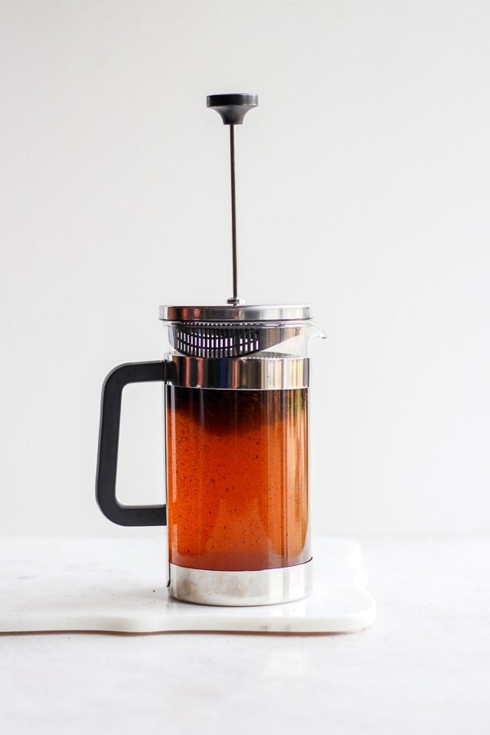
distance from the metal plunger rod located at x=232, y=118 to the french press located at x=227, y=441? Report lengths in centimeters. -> 23.3 cm
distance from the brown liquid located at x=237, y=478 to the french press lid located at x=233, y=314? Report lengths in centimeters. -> 11.8 cm
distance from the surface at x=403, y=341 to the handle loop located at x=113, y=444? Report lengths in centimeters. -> 43.6 cm
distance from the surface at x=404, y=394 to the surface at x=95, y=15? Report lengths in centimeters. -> 46.8 cm
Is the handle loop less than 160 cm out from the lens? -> yep
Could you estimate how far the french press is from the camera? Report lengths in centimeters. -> 106.1 cm
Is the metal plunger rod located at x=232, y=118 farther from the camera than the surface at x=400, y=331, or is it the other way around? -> the surface at x=400, y=331
